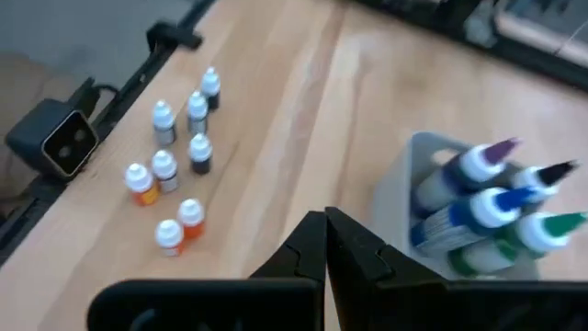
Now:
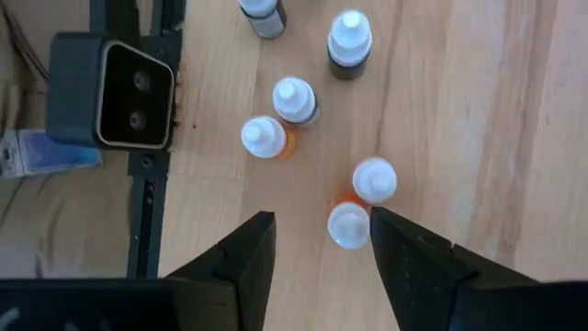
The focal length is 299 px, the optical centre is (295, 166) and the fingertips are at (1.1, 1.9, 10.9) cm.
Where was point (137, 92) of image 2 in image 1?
[73, 139]
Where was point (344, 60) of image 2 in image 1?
[196, 157]
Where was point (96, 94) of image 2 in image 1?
[55, 127]
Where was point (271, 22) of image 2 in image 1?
[167, 135]
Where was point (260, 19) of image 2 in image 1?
[161, 132]
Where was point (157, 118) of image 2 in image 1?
[76, 157]
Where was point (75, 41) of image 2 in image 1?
[57, 104]
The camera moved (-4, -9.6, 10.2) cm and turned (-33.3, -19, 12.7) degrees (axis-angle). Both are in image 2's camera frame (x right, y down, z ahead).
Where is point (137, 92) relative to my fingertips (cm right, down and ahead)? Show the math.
Same point in image 1: (73, 139)
Lens distortion: small
Corrected for the turn = (73, 139) rotated by (33.3, 19, -12.7) degrees = (156, 0)
Parallax in y = 0 − 92 = -92 px
Pixels from centre = 0 − 166 = -166 px
Depth = (focal length × move down − pixels from centre × move ahead) ÷ parallax = (299 × (-9.6) − (-166) × 10.2) ÷ (-92) = (-2870.4 − (-1693.2)) ÷ (-92) = -1177.2 ÷ (-92) = 12.8 cm
Right of the camera = (x − centre x) × depth ÷ focal length = (137 − 295) × 12.8 ÷ 299 = -6.8 cm
Down from the camera = (y − centre y) × depth ÷ focal length = (92 − 166) × 12.8 ÷ 299 = -3.2 cm
From the fingertips = (right, down, depth) − fingertips = (-6.8, -3.2, 12.8) − (1.1, 1.9, 10.9) = (-7.9, -5.1, 1.9) cm
Would the fingertips close on that exact spot? no
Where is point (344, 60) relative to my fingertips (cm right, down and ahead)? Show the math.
Same point in image 1: (196, 157)
Lens distortion: small
Corrected for the turn = (196, 157) rotated by (33.3, 19, -12.7) degrees = (271, -21)
Parallax in y = -21 − 60 = -81 px
Pixels from centre = -21 − 166 = -187 px
Depth = (focal length × move down − pixels from centre × move ahead) ÷ parallax = (299 × (-9.6) − (-187) × 10.2) ÷ (-81) = (-2870.4 − (-1907.4)) ÷ (-81) = -963 ÷ (-81) = 11.9 cm
Right of the camera = (x − centre x) × depth ÷ focal length = (344 − 295) × 11.9 ÷ 299 = 2.0 cm
Down from the camera = (y − centre y) × depth ÷ focal length = (60 − 166) × 11.9 ÷ 299 = -4.2 cm
From the fingertips = (right, down, depth) − fingertips = (2.0, -4.2, 11.9) − (1.1, 1.9, 10.9) = (0.9, -6.1, 1.0) cm
Would the fingertips close on that exact spot? no
